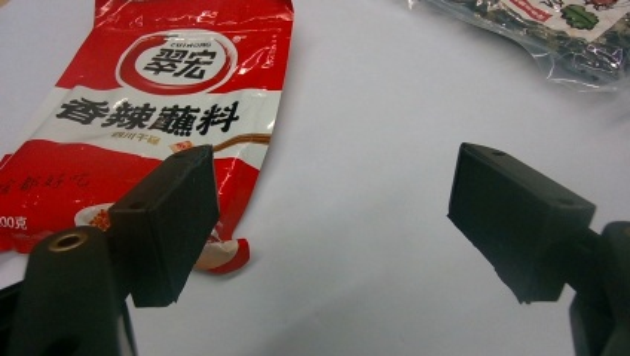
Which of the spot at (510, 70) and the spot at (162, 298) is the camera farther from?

spot at (510, 70)

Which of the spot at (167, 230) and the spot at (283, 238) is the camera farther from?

spot at (283, 238)

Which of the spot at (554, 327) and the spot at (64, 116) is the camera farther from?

spot at (64, 116)

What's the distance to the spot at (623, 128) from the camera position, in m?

0.201

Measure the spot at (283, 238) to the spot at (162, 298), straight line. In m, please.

0.086

